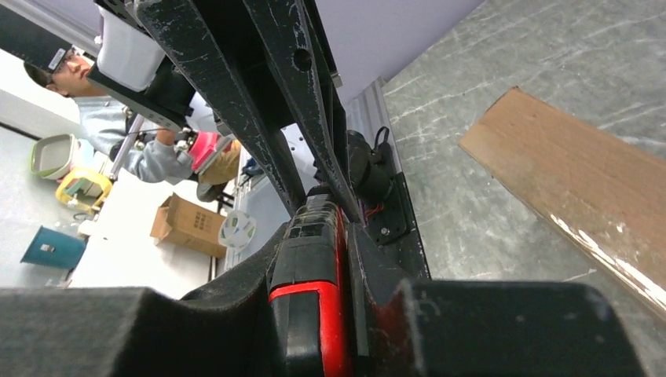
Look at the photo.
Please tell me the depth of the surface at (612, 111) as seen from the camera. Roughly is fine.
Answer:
0.38 m.
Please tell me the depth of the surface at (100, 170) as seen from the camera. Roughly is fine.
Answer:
2.79 m.
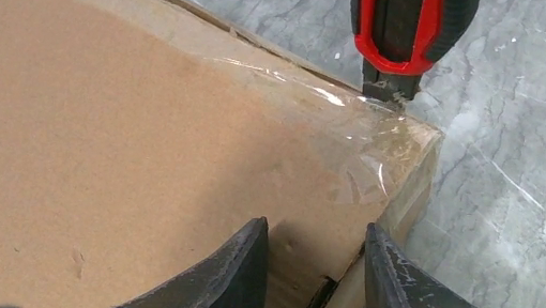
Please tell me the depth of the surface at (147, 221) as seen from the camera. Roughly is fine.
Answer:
0.16 m.
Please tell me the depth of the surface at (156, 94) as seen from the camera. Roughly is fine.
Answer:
0.19 m.
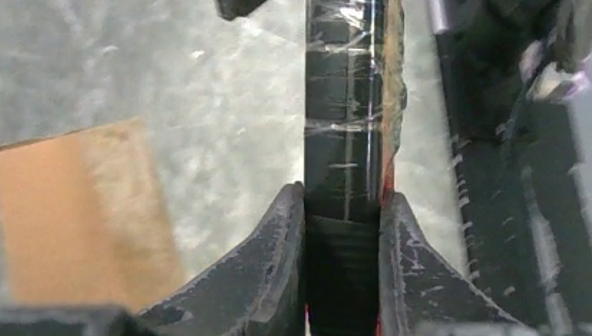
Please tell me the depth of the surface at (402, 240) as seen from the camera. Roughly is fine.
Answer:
0.11 m.
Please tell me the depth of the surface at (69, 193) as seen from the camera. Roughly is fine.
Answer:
0.26 m.
